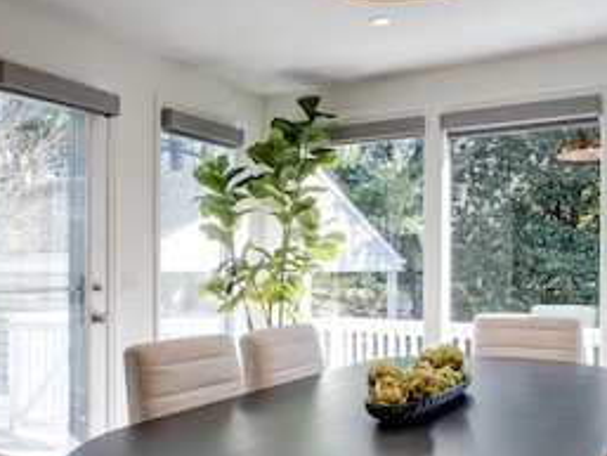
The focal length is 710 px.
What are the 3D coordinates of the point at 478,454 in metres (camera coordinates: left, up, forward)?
(-0.38, -0.50, 1.56)

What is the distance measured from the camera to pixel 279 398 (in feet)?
7.31

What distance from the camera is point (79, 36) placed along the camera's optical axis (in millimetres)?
3577

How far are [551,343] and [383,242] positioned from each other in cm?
159

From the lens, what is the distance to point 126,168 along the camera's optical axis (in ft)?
12.6

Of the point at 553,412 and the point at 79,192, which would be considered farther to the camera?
the point at 79,192

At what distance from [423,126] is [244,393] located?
257cm

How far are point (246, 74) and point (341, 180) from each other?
3.18 ft

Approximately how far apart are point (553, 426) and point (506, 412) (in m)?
0.19

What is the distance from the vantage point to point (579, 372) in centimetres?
272

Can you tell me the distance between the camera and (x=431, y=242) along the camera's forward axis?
440cm

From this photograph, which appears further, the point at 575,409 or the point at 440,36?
the point at 440,36

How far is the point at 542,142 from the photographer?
13.7ft

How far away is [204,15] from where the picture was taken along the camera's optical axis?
347cm

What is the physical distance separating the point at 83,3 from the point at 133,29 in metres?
0.39

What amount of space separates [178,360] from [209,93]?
2.61m

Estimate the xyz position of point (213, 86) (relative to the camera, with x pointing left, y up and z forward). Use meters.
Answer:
(0.57, 0.88, 4.53)

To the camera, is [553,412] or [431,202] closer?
[553,412]

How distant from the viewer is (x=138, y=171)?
12.9 ft

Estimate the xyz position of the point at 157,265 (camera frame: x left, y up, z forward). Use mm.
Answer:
(837, -221, 4005)

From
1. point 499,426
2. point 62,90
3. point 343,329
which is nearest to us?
point 499,426

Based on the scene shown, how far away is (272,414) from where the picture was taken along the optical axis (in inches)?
77.5

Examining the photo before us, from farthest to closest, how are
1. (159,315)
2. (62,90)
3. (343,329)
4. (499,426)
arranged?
(343,329) → (159,315) → (62,90) → (499,426)
